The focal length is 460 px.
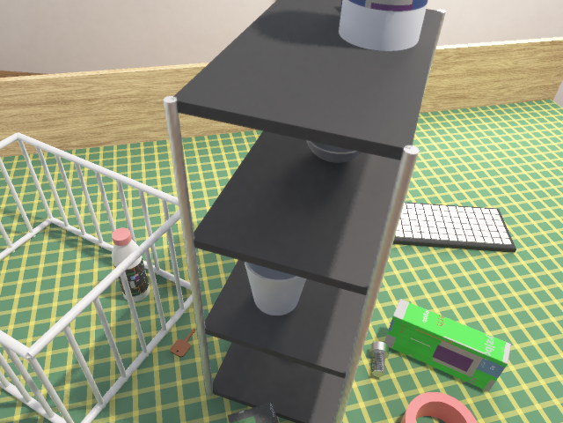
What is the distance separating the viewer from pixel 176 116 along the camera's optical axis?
39.6 cm

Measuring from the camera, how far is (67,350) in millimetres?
776

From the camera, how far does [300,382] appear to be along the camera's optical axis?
73.8 centimetres

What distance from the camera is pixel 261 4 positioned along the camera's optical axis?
2578mm

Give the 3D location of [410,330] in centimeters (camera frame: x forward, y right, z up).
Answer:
(75.2, 20.9, -19.4)

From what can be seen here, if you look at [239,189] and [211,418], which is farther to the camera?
[211,418]

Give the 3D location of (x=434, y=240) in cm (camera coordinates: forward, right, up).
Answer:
(98.5, 32.5, -6.1)

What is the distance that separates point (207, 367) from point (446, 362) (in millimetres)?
387

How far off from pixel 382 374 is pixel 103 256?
581 mm

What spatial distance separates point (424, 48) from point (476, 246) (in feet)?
1.984

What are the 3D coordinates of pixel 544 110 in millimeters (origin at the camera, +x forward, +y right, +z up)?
(1455, 825, 317)

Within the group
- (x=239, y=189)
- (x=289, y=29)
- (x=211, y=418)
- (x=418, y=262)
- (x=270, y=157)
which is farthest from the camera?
(x=418, y=262)

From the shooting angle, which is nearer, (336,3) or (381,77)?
(381,77)

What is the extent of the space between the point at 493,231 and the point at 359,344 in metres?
0.633

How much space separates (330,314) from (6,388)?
0.512 meters

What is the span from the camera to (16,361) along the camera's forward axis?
1.892 ft

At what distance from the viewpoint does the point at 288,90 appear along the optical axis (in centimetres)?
40.9

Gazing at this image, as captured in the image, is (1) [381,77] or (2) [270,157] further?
(2) [270,157]

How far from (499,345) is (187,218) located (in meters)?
0.533

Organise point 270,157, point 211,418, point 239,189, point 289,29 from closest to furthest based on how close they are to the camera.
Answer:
point 289,29 < point 239,189 < point 270,157 < point 211,418

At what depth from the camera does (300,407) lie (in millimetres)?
707

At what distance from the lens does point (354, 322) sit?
628 millimetres

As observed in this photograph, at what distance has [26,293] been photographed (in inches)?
33.87
